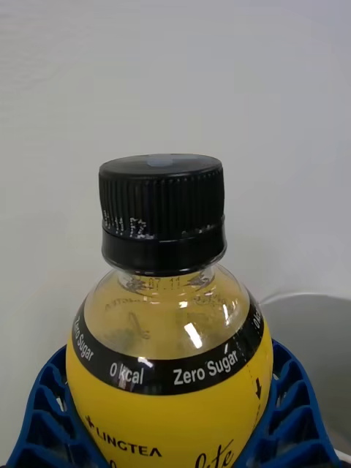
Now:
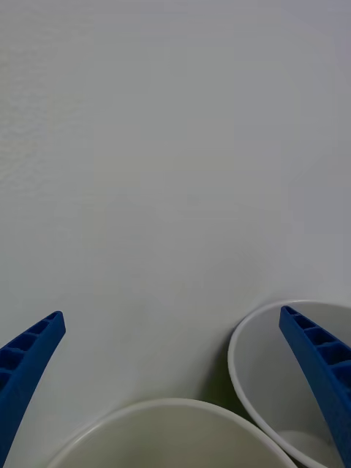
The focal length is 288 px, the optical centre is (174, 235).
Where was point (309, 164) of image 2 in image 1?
[320, 160]
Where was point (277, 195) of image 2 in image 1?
[288, 191]
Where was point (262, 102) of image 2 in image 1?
[277, 99]
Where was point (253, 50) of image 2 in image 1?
[269, 49]
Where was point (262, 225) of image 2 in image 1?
[273, 220]
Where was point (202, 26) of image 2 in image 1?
[221, 27]
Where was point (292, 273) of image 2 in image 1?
[299, 265]
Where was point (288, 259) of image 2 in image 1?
[296, 252]
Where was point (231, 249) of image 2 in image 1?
[242, 243]
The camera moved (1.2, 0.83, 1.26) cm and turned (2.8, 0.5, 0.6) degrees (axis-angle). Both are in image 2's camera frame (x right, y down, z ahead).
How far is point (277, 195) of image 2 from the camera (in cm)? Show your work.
In image 1: (288, 191)
Lens distortion: small
With the camera's turn undone = (288, 191) rotated by (-2.8, -0.5, -0.6) degrees = (284, 204)
Parallax in y = 204 - 195 = 9 px, too small to triangulate
Depth by eye ≈ 32.6 cm
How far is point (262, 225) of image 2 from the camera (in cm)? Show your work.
In image 1: (273, 220)
Lens distortion: small
With the camera's turn undone = (273, 220) rotated by (-2.8, -0.5, -0.6) degrees = (270, 233)
Parallax in x = 270 - 262 = 8 px, too small to triangulate
Depth by eye ≈ 32.2 cm
